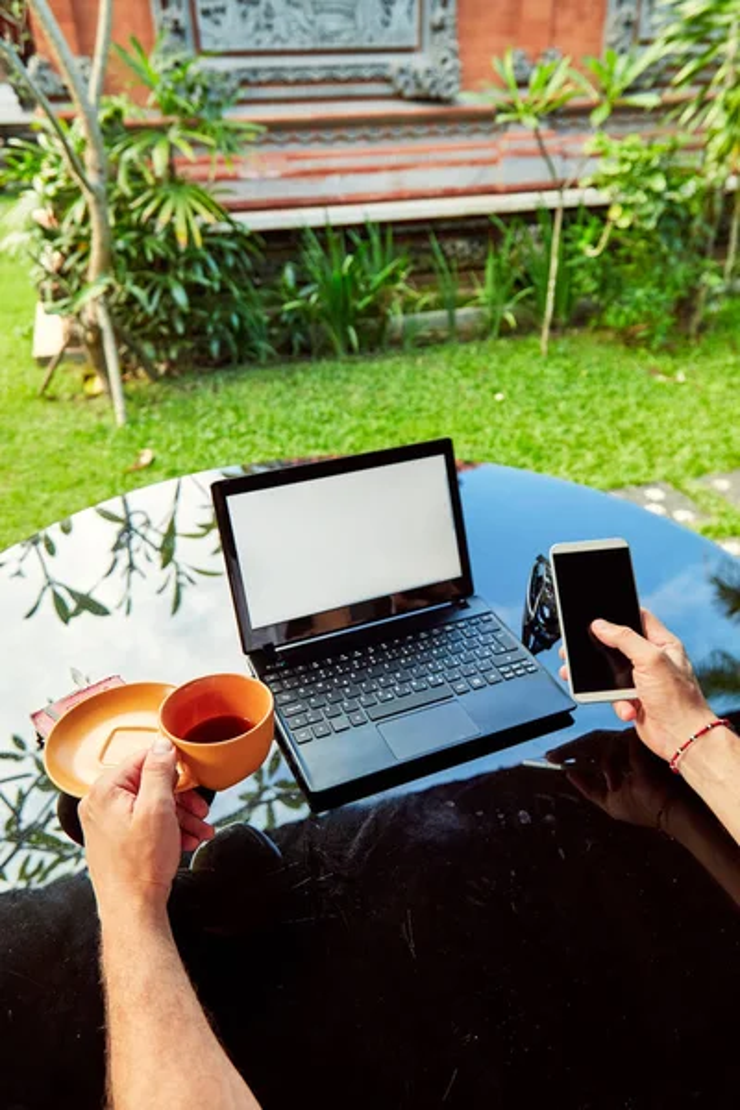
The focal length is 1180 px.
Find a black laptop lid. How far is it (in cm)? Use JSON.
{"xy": [343, 542], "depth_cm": 120.1}
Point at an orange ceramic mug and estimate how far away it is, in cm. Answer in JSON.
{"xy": [219, 729], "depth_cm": 101.7}
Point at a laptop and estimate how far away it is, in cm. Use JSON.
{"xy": [372, 620], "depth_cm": 122.0}
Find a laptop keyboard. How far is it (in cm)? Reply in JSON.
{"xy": [394, 676], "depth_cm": 114.8}
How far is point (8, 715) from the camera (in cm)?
111.5
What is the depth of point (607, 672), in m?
1.114
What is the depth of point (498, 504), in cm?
144.9
